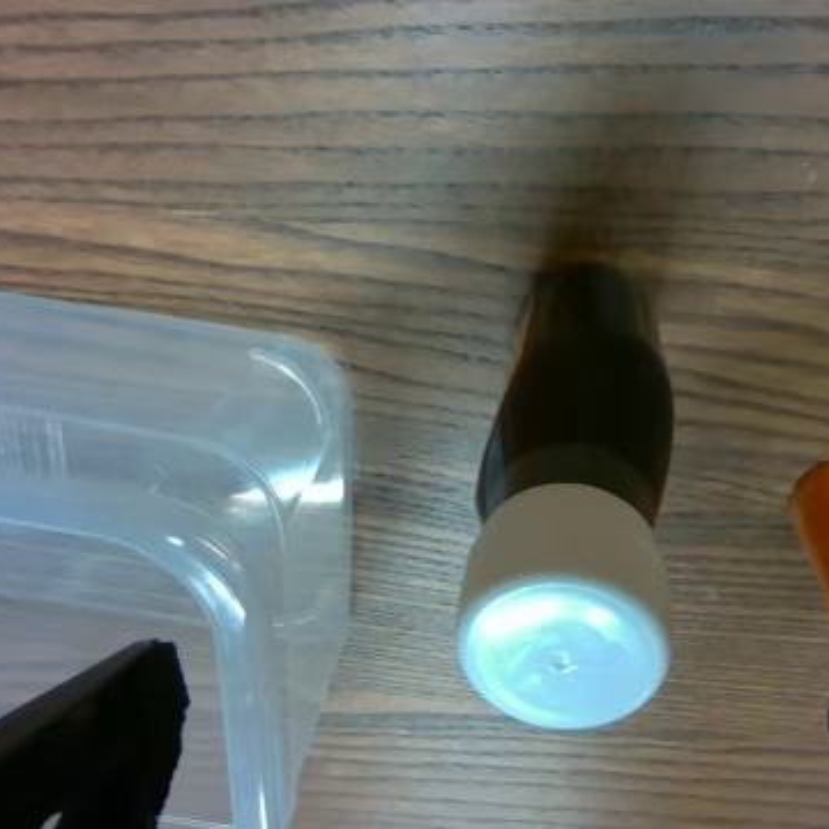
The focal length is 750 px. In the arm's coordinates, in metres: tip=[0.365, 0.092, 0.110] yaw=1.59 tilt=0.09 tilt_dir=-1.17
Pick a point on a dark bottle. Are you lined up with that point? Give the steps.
Dark bottle: at (563, 606)
Going straight down, the gripper lands at: (500, 652)
Offset right in the picture ~ 0.008 m
Offset up in the picture ~ 0.009 m
Picture right, in the arm's axes = (cos(yaw), sin(yaw)) = (cos(1.59), sin(1.59)) = (-0.019, 1.000)
Picture up, in the arm's axes = (-sin(yaw), cos(yaw)) = (-1.000, -0.019)
Move = offset right * picture right + offset up * picture up = 0.008 * (-0.019, 1.000) + 0.009 * (-1.000, -0.019) = (-0.009, 0.008) m
Target = tip + move = (0.365, 0.092) + (-0.009, 0.008) = (0.356, 0.100) m
Distance to move = sqrt((-0.009)**2 + 0.008**2) = 0.012 m
Lined up (within 0.02 m)? 0.012 < 0.02, so yes
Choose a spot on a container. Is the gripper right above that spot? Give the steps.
Container: at (61, 473)
Going straight down, the gripper lands at: (500, 652)
Offset right in the picture ~ -0.150 m
Offset up in the picture ~ -0.049 m (measured parallel to the ground, though from here the point appears above the landing spot)
Picture right, in the arm's axes = (cos(yaw), sin(yaw)) = (cos(1.59), sin(1.59)) = (-0.019, 1.000)
Picture up, in the arm's axes = (-sin(yaw), cos(yaw)) = (-1.000, -0.019)
Move = offset right * picture right + offset up * picture up = -0.150 * (-0.019, 1.000) + (-0.049) * (-1.000, -0.019) = (0.052, -0.149) m
Target = tip + move = (0.365, 0.092) + (0.052, -0.149) = (0.417, -0.057) m
Distance to move = sqrt(0.052**2 + (-0.149)**2) = 0.158 m
Lined up (within 0.02 m)? 0.158 >= 0.02, so no
